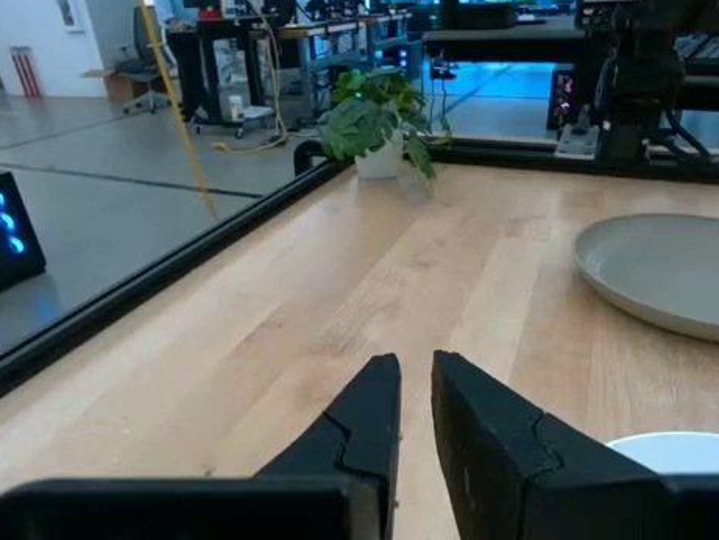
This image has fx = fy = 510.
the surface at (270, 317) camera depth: 16 in
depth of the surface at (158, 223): 99 in
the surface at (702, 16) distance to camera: 17 in
